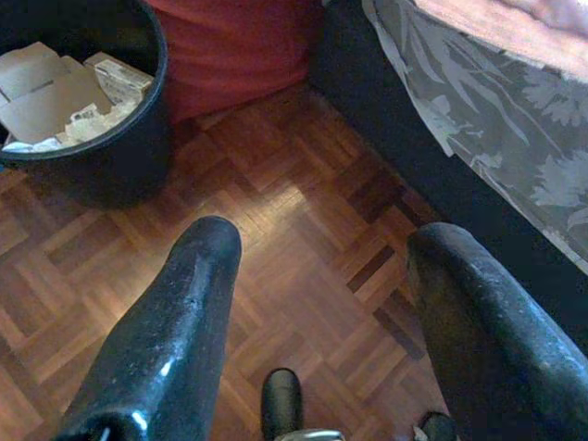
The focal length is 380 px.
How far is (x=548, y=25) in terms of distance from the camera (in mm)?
391

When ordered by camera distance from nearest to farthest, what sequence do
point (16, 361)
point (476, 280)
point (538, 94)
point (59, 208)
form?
point (476, 280) → point (538, 94) → point (16, 361) → point (59, 208)

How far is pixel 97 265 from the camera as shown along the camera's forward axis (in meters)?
0.677

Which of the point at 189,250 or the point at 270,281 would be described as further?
the point at 270,281

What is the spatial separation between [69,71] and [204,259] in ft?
2.219

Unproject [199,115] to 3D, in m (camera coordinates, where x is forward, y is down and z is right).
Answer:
(0.783, -0.220, -0.199)

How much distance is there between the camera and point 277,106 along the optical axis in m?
0.826

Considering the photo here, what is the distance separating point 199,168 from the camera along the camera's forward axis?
29.51 inches

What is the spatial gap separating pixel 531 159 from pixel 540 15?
198mm

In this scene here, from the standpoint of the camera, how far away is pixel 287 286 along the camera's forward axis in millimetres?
701

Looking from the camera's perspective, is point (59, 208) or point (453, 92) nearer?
point (453, 92)

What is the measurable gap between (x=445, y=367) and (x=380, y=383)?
0.658 metres

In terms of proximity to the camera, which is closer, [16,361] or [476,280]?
[476,280]

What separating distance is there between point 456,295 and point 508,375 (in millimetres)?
18

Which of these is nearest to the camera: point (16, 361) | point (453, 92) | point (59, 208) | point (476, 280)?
point (476, 280)

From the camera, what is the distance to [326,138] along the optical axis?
819 mm

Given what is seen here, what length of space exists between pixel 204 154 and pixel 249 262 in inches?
9.52

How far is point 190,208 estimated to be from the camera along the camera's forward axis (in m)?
0.723

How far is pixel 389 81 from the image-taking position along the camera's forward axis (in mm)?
629

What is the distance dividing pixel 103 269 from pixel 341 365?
1.525 feet

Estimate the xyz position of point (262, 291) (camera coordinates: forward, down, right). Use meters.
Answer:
(0.692, 0.131, -0.060)

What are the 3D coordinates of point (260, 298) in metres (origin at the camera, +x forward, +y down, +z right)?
(0.688, 0.144, -0.063)

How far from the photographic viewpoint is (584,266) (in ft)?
1.859
